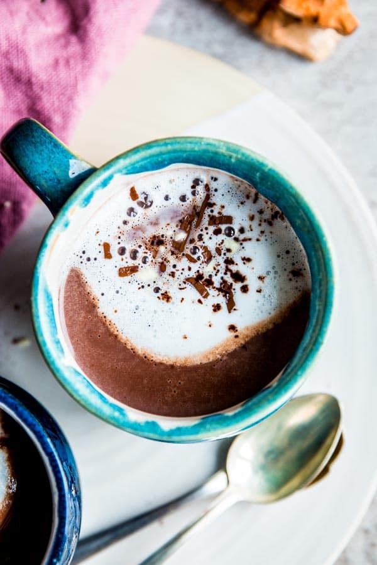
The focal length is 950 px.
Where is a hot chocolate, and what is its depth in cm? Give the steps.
Pixel: (185, 290)
Endpoints: (111, 396), (254, 189)
Size in the image = √((254 − 111)² + (396 − 189)²) = 252 px
Physical size ≈ 7.7 cm
Distance = focal length × physical size / size in the image = 950 × 7.7 / 252 = 29.0 cm
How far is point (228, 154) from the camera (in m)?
0.280
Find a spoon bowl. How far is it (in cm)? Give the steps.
Pixel: (285, 449)
Endpoints: (236, 489), (338, 404)
Size in the image = √((338 − 236)² + (489 − 404)²) = 133 px
Physical size ≈ 4.3 cm
Distance = focal length × physical size / size in the image = 950 × 4.3 / 133 = 30.7 cm
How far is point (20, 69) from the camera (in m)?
0.318
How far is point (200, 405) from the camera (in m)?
0.288
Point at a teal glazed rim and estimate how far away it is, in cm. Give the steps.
Pixel: (267, 189)
Endpoints: (142, 435), (242, 149)
Size in the image = √((242 − 142)² + (435 − 149)²) = 303 px
Physical size ≈ 8.9 cm
Distance = focal length × physical size / size in the image = 950 × 8.9 / 303 = 27.9 cm
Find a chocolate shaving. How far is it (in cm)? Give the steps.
Pixel: (186, 229)
Endpoints: (178, 250), (191, 212)
Size in the image = √((191 − 178)² + (250 − 212)²) = 40 px
Physical size ≈ 1.3 cm
Distance = focal length × physical size / size in the image = 950 × 1.3 / 40 = 30.9 cm
